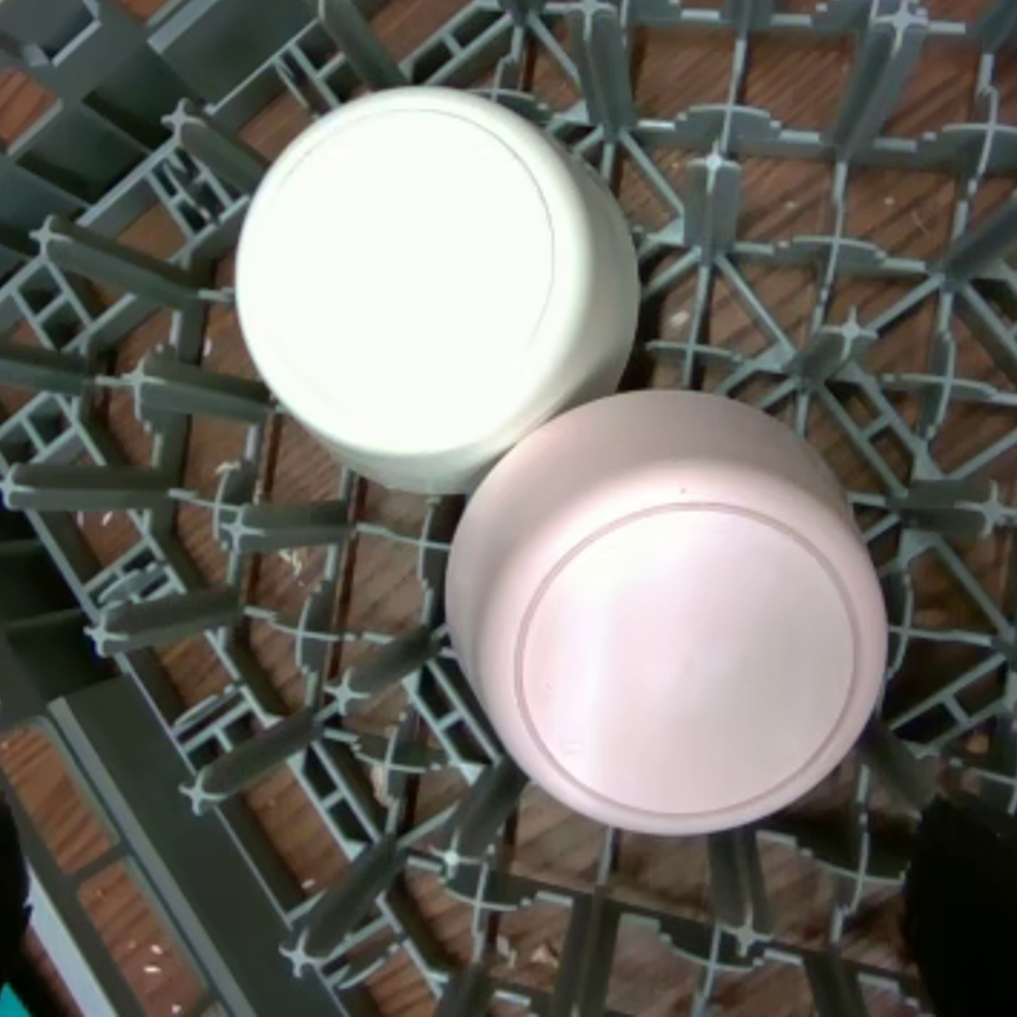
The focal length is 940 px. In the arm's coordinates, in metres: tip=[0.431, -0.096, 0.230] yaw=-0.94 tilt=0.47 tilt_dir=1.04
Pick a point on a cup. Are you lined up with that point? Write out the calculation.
Cup: pixel (665, 610)
Where the gripper would land: (574, 644)
Gap right in the image ≈ 0.021 m
Gap up in the image ≈ 0.008 m
Image right, in the arm's axes = (cos(yaw), sin(yaw)) = (cos(-0.94), sin(-0.94)) = (0.590, -0.808)
Image up, in the arm's axes = (-sin(yaw), cos(yaw)) = (0.808, 0.590)
Move = gap right × image right + gap up × image up = 0.021 × (0.590, -0.808) + 0.008 × (0.808, 0.590) = (0.019, -0.012) m
Goal = tip + move = (0.431, -0.096) + (0.019, -0.012) = (0.450, -0.108) m
Distance to move = √(0.019² + (-0.012)²) = 0.022 m
Lined up (within 0.02 m)? 0.022 ≥ 0.02, so no
